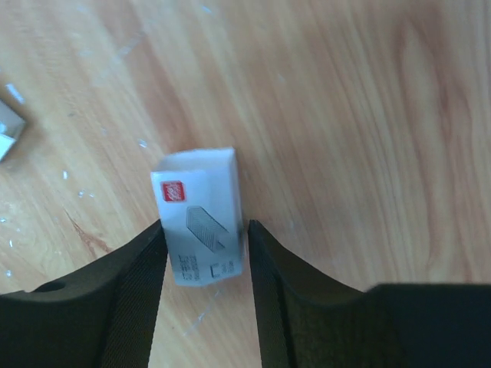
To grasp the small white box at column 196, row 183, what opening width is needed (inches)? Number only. 1.2
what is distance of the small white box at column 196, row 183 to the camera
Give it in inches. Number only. 4.8
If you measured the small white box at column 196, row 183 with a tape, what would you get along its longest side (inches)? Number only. 2.2
